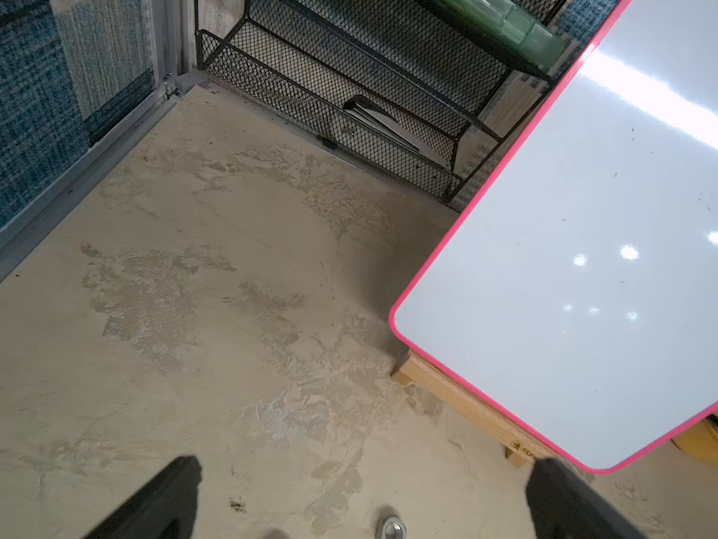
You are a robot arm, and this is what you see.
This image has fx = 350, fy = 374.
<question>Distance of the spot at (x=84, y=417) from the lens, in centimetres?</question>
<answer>27 cm</answer>
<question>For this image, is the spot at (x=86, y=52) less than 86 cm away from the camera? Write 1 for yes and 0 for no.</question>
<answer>1</answer>
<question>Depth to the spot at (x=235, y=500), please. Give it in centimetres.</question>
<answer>28 cm</answer>
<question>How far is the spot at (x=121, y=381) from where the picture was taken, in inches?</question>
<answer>11 in</answer>
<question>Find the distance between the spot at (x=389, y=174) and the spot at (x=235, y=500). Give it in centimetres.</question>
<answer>42 cm</answer>
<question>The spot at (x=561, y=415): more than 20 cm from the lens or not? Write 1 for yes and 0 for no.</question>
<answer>1</answer>
